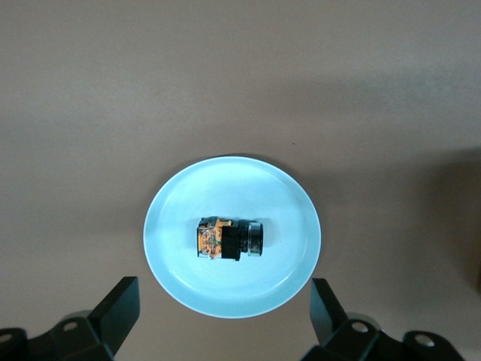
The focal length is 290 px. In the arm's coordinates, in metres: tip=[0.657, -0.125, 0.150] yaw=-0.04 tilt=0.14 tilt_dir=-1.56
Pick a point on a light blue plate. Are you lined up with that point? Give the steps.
Light blue plate: pixel (228, 187)
Going straight down, the gripper lands at: (232, 208)
Offset right in the picture ≈ -0.003 m
Offset up in the picture ≈ 0.024 m
Picture right, in the arm's axes = (cos(yaw), sin(yaw)) = (cos(-0.04), sin(-0.04)) = (0.999, -0.040)
Picture up, in the arm's axes = (-sin(yaw), cos(yaw)) = (0.040, 0.999)
Move = offset right · picture right + offset up · picture up = -0.003 · (0.999, -0.040) + 0.024 · (0.040, 0.999) = (-0.002, 0.024) m
Target = tip + move = (0.657, -0.125) + (-0.002, 0.024) = (0.655, -0.101) m
Length of the move = √((-0.002)² + 0.024²) = 0.024 m
Lined up (within 0.02 m)? 0.024 ≥ 0.02, so no
